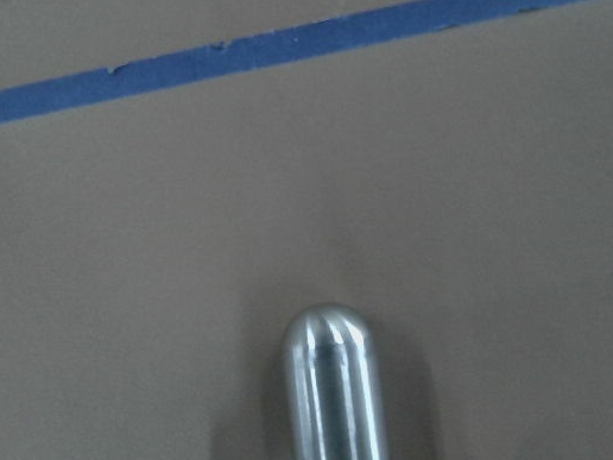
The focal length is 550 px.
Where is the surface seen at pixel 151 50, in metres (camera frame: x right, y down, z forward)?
(-0.046, -0.053, 0.161)

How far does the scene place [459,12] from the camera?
156 mm

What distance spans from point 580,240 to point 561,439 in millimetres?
55

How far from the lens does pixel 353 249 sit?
6.21 inches

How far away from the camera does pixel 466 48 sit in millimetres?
156

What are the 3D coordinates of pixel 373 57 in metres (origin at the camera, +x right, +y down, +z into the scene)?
(0.019, -0.049, 0.157)

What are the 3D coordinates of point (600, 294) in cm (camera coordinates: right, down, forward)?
(8.1, 1.8, 15.4)

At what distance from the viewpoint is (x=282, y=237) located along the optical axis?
15.9 cm

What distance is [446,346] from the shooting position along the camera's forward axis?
0.156 meters

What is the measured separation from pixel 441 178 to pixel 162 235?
0.082 m

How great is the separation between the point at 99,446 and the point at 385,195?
0.110 m

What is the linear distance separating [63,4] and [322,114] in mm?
85

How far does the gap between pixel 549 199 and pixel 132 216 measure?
11.9 cm

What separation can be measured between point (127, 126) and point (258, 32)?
0.155 feet

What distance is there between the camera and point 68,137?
0.162 m

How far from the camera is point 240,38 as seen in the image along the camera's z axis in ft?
0.523

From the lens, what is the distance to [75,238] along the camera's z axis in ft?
0.531

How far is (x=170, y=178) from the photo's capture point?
0.160m
